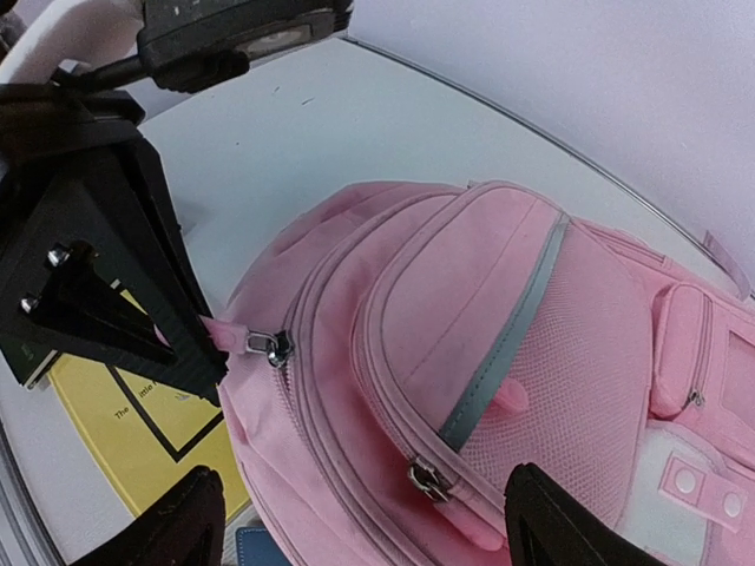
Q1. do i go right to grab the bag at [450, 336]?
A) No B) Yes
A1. B)

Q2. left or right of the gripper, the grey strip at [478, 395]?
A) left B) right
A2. B)

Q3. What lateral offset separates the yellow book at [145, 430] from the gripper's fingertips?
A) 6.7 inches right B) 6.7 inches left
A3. B)

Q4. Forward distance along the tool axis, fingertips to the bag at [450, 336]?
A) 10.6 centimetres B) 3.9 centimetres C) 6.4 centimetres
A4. C)

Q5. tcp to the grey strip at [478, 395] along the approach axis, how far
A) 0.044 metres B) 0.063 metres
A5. A)

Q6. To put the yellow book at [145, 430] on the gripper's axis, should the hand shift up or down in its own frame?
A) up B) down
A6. B)

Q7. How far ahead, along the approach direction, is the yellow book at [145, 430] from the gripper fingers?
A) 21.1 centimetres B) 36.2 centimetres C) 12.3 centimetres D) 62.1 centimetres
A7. C)

